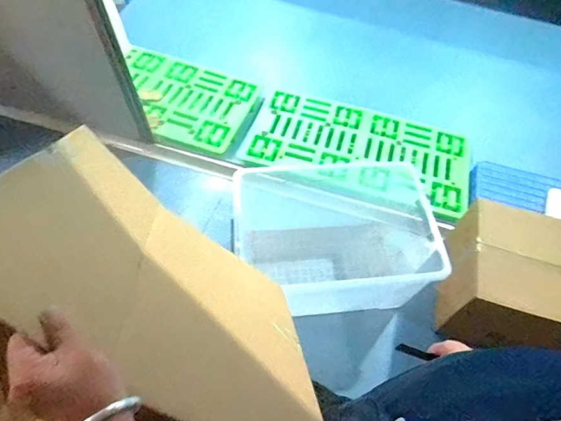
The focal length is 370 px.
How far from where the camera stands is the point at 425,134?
1778 mm

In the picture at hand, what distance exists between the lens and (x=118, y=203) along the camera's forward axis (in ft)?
2.26

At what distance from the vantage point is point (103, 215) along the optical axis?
619 mm

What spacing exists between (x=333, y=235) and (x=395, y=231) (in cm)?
27.4

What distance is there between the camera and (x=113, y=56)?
144.3 cm

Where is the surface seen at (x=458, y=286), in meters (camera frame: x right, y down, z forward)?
(0.626, 0.267, 1.270)

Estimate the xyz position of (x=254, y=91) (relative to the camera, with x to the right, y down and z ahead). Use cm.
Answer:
(-13.2, -61.5, 194.5)

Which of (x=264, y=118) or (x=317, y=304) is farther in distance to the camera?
(x=264, y=118)

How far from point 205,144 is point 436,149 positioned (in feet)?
3.63

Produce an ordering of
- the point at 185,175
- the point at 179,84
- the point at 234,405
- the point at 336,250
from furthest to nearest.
the point at 179,84 → the point at 185,175 → the point at 336,250 → the point at 234,405

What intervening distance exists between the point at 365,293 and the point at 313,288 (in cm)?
19.7

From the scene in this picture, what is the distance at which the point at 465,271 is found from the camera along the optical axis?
1.27 m

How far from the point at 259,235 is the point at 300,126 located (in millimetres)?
628

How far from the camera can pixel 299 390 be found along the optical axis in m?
0.65

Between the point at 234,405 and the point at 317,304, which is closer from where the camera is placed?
the point at 234,405

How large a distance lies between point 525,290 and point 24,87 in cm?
225.7

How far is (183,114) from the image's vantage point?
190.1 cm

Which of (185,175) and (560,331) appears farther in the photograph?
(185,175)

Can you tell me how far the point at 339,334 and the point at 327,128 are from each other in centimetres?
100.0

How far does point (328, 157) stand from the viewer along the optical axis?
1771 mm

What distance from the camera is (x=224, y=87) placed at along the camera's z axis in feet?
6.60

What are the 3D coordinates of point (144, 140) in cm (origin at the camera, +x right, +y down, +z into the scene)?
(-63.5, -33.1, 180.7)

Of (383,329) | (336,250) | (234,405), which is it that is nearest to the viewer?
(234,405)
